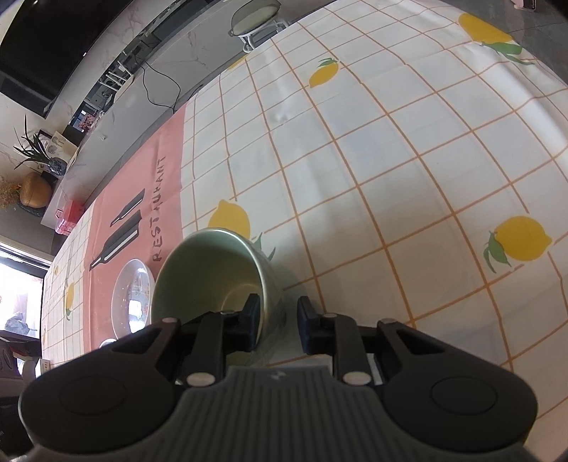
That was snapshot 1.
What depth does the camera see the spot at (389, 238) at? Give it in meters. About 0.156 m.
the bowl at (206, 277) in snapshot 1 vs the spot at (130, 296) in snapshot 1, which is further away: Probably the spot at (130, 296) in snapshot 1.
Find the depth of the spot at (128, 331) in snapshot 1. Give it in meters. Close to 0.256 m.
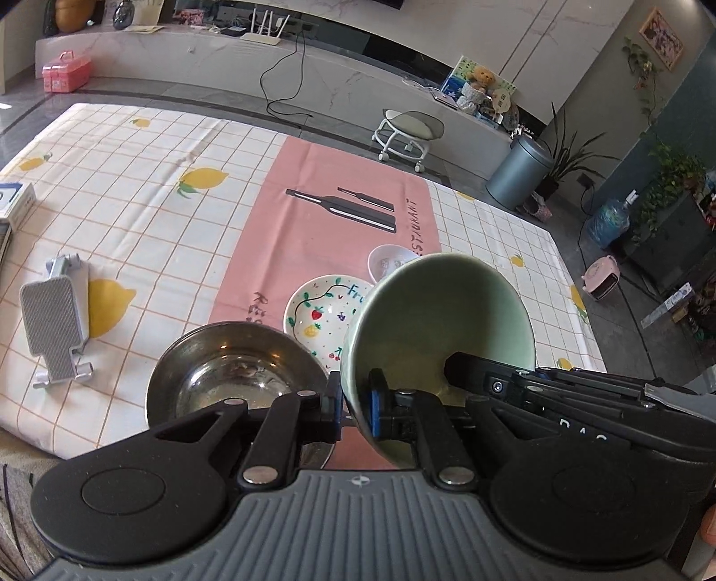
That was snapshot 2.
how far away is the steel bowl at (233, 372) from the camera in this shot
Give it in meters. Close to 0.223 m.
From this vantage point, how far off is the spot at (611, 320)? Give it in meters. About 1.574 m.
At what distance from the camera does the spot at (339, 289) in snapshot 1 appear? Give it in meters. About 0.163 m from the camera.
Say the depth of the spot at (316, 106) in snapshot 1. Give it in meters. Estimated at 0.223 m.
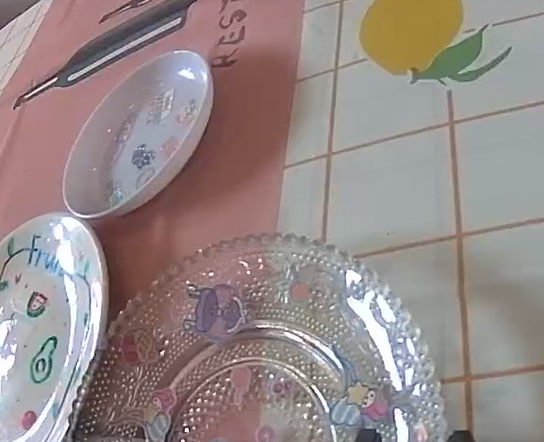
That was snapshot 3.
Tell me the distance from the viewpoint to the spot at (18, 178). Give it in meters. It's roughly 0.388 m from the lens.
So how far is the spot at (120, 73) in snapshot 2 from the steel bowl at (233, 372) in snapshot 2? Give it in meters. ~2.074 m
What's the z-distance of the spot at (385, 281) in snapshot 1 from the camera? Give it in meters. The camera is 0.149 m from the spot at (385, 281) in snapshot 1.
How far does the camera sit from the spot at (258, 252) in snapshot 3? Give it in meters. 0.194 m from the camera.
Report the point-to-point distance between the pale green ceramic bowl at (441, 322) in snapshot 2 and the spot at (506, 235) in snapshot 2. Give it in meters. Roughly 0.581 m.
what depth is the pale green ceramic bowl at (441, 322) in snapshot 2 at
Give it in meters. 0.168 m, roughly.
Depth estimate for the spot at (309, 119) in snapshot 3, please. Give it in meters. Roughly 0.260 m from the viewpoint.
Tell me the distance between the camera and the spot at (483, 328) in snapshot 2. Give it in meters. Around 0.166 m.
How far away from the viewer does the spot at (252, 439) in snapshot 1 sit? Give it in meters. 0.038 m or so.
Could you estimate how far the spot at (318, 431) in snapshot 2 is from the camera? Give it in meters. About 0.098 m from the camera.
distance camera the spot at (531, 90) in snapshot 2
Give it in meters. The camera is 1.572 m from the spot at (531, 90) in snapshot 2.
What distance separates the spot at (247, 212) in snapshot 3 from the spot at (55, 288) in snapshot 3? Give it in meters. approx 0.110 m
